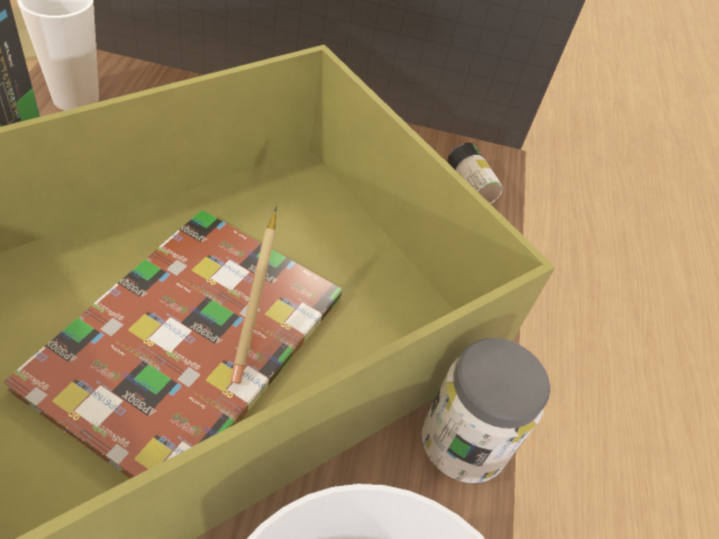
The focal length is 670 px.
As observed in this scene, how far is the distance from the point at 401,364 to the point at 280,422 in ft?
0.301

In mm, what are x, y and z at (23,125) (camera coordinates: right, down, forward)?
(-248, -106, 486)

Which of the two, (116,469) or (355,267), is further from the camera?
(355,267)

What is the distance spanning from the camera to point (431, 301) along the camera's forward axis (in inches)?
23.23

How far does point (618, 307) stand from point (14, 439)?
1372 millimetres

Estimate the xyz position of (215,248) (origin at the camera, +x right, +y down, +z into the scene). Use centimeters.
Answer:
(-12.5, -1.8, 57.5)

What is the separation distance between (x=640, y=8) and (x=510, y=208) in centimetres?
224.7

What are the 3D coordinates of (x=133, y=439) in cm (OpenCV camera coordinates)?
(-15.5, 11.7, 45.6)

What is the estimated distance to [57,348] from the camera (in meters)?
0.491

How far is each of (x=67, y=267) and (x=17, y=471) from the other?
0.580 ft

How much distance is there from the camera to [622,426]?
1344 millimetres

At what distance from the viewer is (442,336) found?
0.438 m

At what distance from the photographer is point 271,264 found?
573mm

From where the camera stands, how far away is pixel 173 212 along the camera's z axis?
0.611 m

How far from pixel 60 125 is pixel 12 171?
2.03 inches

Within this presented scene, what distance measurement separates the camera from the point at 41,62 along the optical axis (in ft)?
2.104

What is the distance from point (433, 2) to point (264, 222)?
314 mm

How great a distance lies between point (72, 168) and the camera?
0.537 m

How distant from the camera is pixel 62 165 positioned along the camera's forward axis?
529mm
